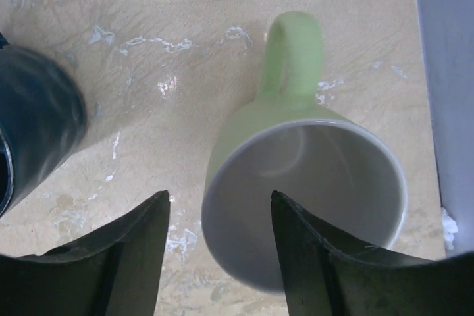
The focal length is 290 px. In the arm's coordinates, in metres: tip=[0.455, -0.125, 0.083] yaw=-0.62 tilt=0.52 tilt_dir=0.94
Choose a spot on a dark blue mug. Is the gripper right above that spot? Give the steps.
Dark blue mug: pixel (12, 108)
Going straight down, the gripper lands at: (218, 212)
Gap right in the image: about -0.091 m
Gap up in the image: about 0.054 m
Image right, in the arm's axes = (cos(yaw), sin(yaw)) = (cos(-0.62), sin(-0.62)) = (0.814, -0.581)
Image up, in the arm's axes = (-sin(yaw), cos(yaw)) = (0.581, 0.814)
Move = gap right * image right + gap up * image up = -0.091 * (0.814, -0.581) + 0.054 * (0.581, 0.814) = (-0.043, 0.097) m
Goal = tip + move = (0.455, -0.125) + (-0.043, 0.097) = (0.412, -0.028) m
Distance to move = sqrt((-0.043)^2 + 0.097^2) = 0.106 m
Lined up (within 0.02 m)? 0.106 >= 0.02, so no
